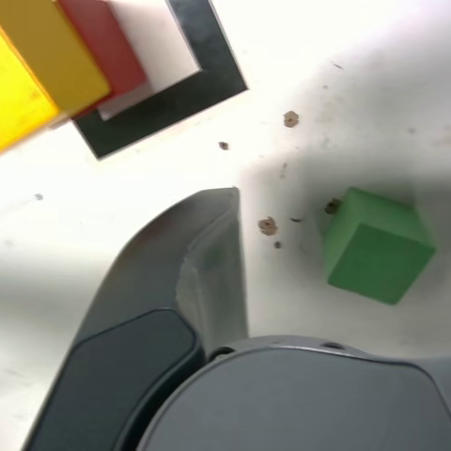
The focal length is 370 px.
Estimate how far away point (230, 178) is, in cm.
21.0
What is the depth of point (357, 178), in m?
0.200
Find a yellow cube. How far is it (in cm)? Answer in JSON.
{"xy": [7, 66], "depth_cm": 11.6}
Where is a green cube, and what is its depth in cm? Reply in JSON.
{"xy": [377, 247], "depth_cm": 17.4}
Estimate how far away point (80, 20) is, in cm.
14.6
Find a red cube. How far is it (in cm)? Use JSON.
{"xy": [107, 42], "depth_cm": 16.0}
